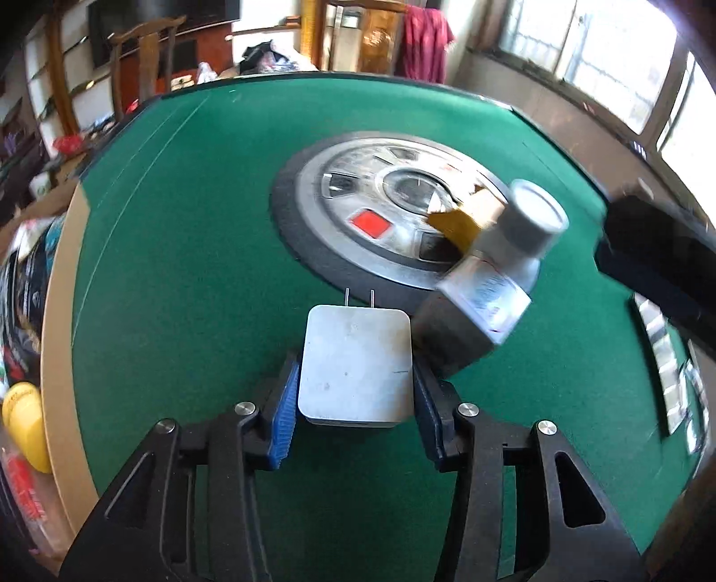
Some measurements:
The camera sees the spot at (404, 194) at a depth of 21 centimetres.
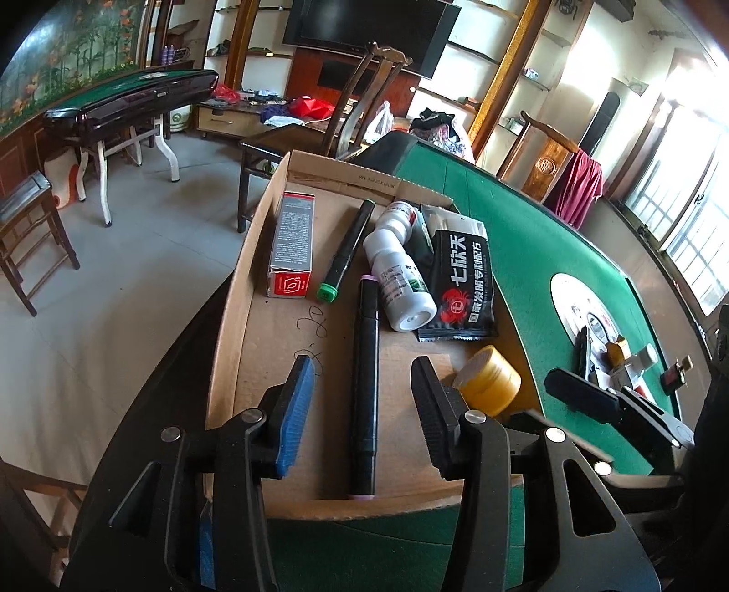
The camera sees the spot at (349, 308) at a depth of 20 centimetres.
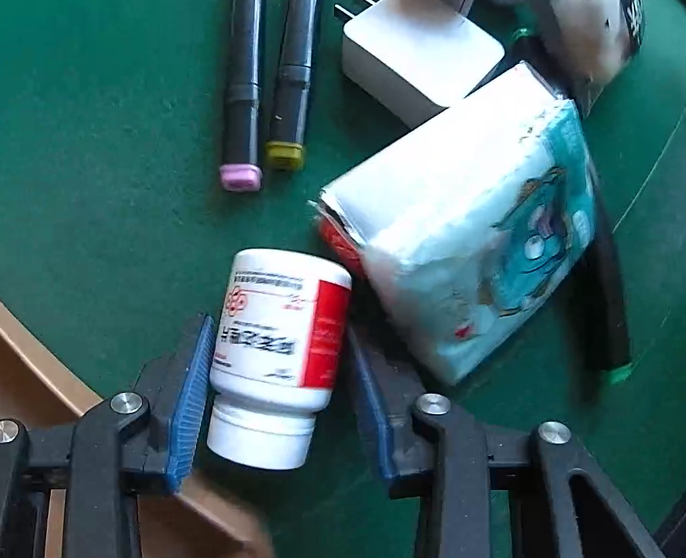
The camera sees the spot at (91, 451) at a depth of 6 centimetres.
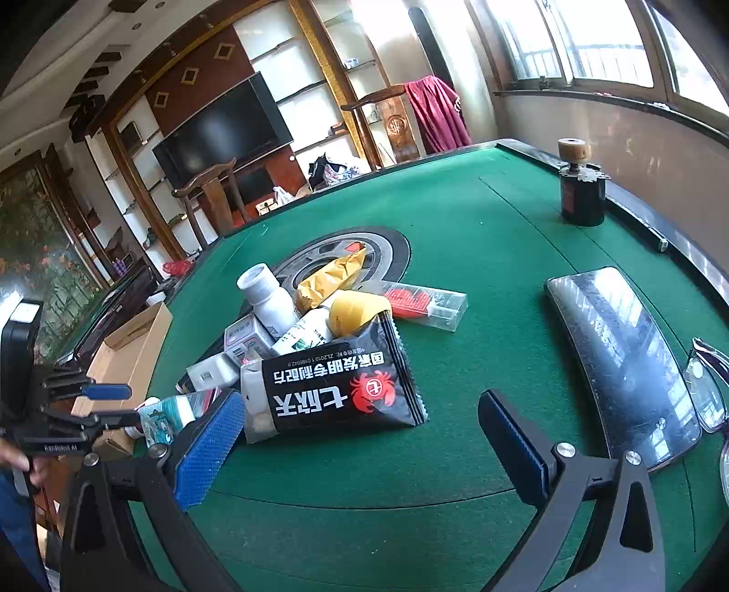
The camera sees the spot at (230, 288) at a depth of 44 centimetres.
